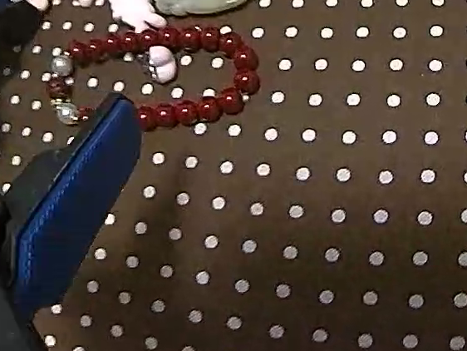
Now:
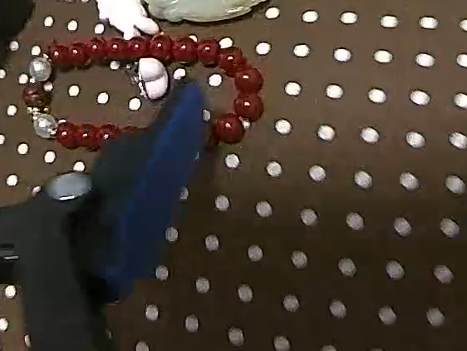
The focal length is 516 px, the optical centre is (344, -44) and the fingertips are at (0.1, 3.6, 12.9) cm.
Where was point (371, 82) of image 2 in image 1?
[354, 55]
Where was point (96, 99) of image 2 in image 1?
[113, 87]
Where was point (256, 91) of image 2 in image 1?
[253, 69]
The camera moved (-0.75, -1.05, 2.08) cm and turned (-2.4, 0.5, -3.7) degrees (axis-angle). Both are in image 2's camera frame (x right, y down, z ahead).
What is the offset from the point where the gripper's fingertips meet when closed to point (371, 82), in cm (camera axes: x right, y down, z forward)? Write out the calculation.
In image 1: (354, 55)
Lens distortion: small
With the camera's turn undone = (354, 55) rotated by (2.4, -0.5, 3.7) degrees = (344, 33)
Parallax in y = 33 - 82 = -49 px
Pixels from centre = 33 - (-44) = 77 px
Depth = (focal length × move down - pixels from centre × move ahead) / parallax = (516 × (-1.05) - 77 × 2.08) / (-49) = (-541.8 - 160.16) / (-49) = -701.96 / (-49) = 14.3 cm
Right of the camera = (x - centre x) × depth / focal length = (371 - 344) × 14.3 / 516 = 0.7 cm
Down from the camera = (y - centre y) × depth / focal length = (82 - (-44)) × 14.3 / 516 = 3.5 cm
From the fingertips = (right, down, depth) - fingertips = (0.7, 3.5, 14.3) - (0.1, 3.6, 12.9) = (0.6, -0.1, 1.4) cm
Would closing now pinch that exact spot? maybe
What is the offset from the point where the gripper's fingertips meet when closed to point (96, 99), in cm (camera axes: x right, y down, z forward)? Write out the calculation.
In image 1: (113, 87)
Lens distortion: significant, but it mostly cancels in the depth
With the camera's turn undone = (113, 87) rotated by (2.4, -0.5, 3.7) degrees = (102, 50)
Parallax in y = 50 - 99 = -49 px
Pixels from centre = 50 - (-44) = 94 px
Depth = (focal length × move down - pixels from centre × move ahead) / parallax = (516 × (-1.05) - 94 × 2.08) / (-49) = (-541.8 - 195.52) / (-49) = -737.32 / (-49) = 15.0 cm
Right of the camera ≈ -8.1 cm
Down from the camera ≈ 4.7 cm
From the fingertips = (right, down, depth) - fingertips = (-8.1, 4.7, 15.0) - (0.1, 3.6, 12.9) = (-8.2, 1.1, 2.1) cm
Would closing now pinch that exact spot? no
